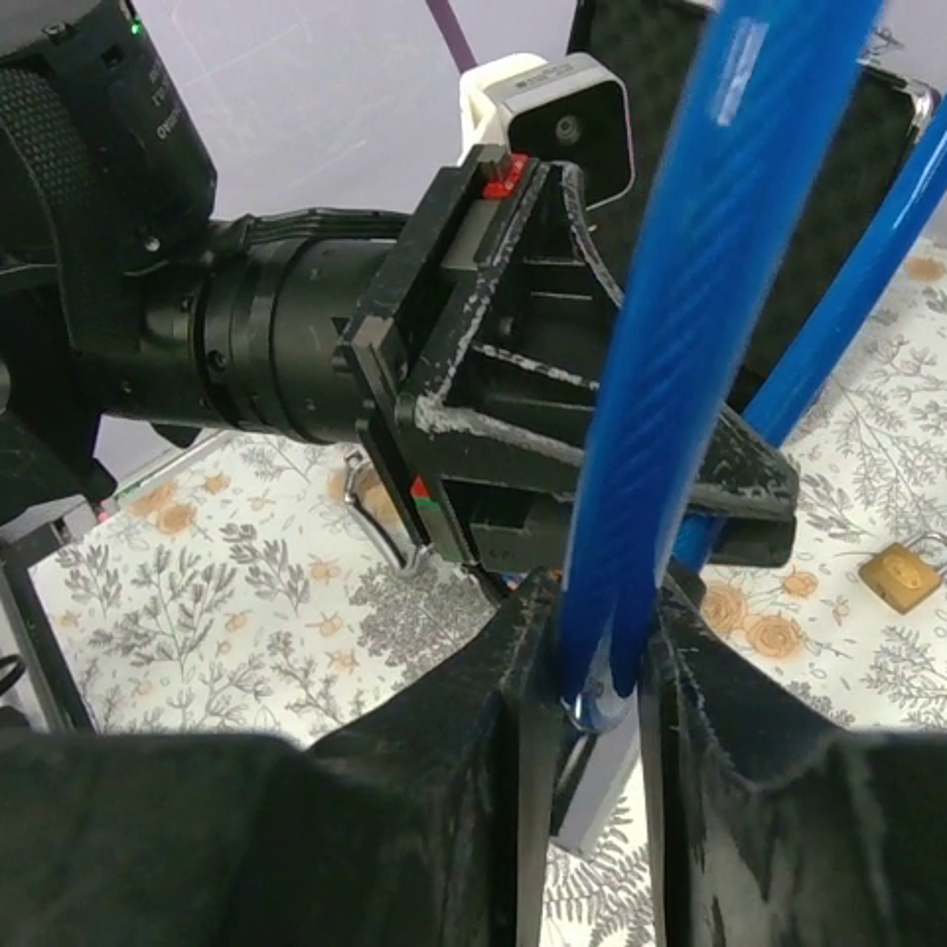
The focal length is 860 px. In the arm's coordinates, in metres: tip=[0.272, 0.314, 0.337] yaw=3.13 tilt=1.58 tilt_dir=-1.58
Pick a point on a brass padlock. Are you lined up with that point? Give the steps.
Brass padlock: pixel (898, 573)
Spot straight below the gripper: below the picture
Error right in the picture ≈ 0.123 m
Error up in the picture ≈ 0.201 m
Picture right, in the arm's axes = (cos(yaw), sin(yaw)) = (cos(3.13), sin(3.13)) = (-1.000, 0.012)
Picture up, in the arm's axes = (-sin(yaw), cos(yaw)) = (-0.012, -1.000)
Move = error right · picture right + error up · picture up = 0.123 · (-1.000, 0.012) + 0.201 · (-0.012, -1.000) = (-0.125, -0.200) m
Target = tip + move = (0.272, 0.314) + (-0.125, -0.200) = (0.147, 0.114) m
Length of the move = √((-0.125)² + (-0.200)²) = 0.236 m
Lined up (within 0.02 m)? 0.236 ≥ 0.02, so no
